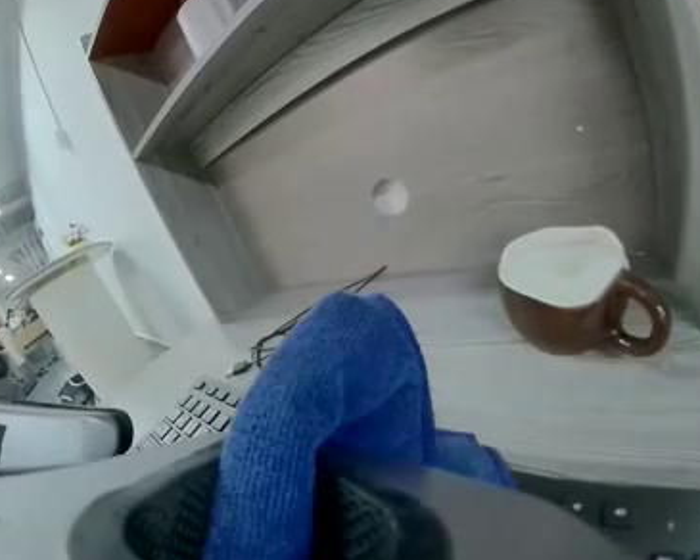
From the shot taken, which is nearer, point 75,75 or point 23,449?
point 23,449

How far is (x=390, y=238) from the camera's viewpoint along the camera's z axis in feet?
1.363

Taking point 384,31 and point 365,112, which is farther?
point 365,112

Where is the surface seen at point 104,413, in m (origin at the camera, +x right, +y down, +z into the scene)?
(-0.111, 0.064, 0.096)

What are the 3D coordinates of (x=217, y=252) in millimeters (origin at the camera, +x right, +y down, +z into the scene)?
(-242, -54, 496)

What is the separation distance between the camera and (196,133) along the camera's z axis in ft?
1.391

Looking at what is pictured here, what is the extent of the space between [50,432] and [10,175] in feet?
13.737

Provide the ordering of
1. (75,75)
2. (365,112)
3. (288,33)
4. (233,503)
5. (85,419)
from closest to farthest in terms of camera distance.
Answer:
(233,503), (85,419), (288,33), (365,112), (75,75)

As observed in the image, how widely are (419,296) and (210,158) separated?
16.66 inches

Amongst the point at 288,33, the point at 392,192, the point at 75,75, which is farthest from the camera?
the point at 75,75

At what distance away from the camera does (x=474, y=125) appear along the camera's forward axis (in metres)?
0.299

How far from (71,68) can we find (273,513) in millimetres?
1373

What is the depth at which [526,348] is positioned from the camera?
8.92 inches

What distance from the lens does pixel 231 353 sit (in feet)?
1.231

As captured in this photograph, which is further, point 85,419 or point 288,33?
point 288,33

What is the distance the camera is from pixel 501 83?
26.4 centimetres

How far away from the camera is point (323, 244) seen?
0.474m

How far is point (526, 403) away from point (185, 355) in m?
0.457

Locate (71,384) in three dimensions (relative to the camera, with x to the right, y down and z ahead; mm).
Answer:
(-1332, 525, 945)

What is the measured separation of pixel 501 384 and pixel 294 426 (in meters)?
0.183

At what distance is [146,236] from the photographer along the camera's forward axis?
2.909ft

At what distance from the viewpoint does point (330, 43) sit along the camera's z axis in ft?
0.942

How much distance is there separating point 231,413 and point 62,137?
166.9 cm
